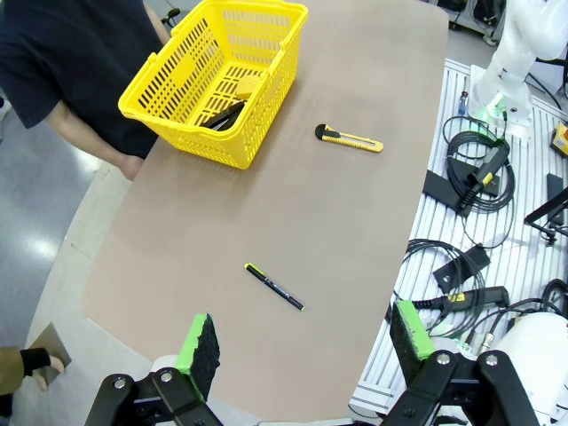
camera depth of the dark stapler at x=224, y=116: 659 mm
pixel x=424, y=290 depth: 673 mm
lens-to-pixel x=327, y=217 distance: 603 mm
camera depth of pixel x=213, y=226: 623 mm
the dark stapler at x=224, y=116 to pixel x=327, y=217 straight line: 305 mm
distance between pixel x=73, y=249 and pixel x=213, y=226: 1508 mm
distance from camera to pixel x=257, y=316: 558 mm
